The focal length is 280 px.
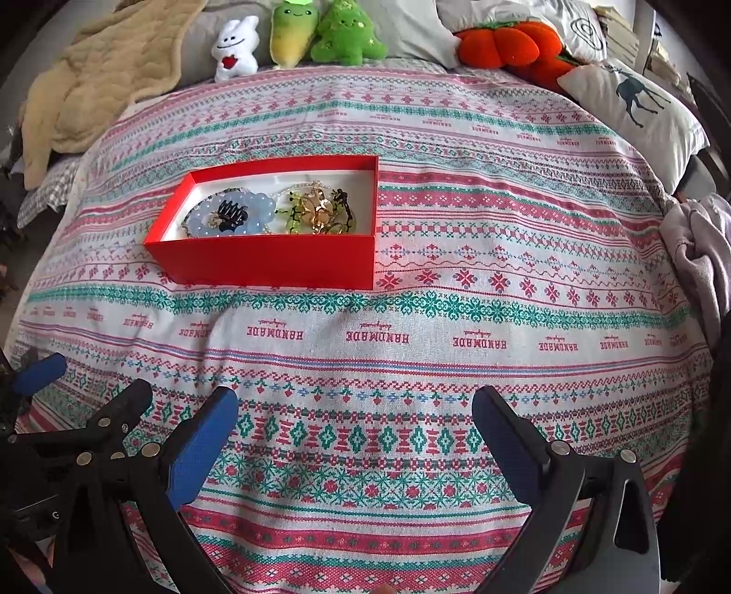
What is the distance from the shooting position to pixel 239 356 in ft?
0.607

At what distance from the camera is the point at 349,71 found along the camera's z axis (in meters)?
0.342

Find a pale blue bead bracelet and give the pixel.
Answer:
(263, 208)

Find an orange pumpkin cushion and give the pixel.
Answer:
(507, 41)

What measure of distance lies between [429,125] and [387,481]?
1.298 ft

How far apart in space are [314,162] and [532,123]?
0.362 metres

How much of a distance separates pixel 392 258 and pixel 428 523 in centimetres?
19.1

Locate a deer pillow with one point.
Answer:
(635, 105)

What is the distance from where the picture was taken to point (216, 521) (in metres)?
0.120

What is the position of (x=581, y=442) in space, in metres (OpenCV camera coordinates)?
(0.165, 0.099, 0.140)

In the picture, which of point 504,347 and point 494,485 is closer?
point 494,485

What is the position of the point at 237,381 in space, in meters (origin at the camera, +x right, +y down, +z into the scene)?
(-0.082, 0.050, 0.175)

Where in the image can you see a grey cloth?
[699,256]

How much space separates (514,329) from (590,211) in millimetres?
234

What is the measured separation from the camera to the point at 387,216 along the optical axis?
0.246 metres

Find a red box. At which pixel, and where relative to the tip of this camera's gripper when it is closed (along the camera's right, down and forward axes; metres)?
(269,261), offset (-0.062, -0.069, 0.055)

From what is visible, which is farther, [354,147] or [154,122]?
[154,122]

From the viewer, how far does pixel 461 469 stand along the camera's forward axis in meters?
0.138

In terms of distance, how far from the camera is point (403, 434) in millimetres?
151

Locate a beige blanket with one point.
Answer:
(91,77)

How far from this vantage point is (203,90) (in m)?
0.349

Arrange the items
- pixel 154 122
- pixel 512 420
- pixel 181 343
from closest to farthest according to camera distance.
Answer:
1. pixel 512 420
2. pixel 181 343
3. pixel 154 122

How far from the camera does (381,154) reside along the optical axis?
26.8 centimetres
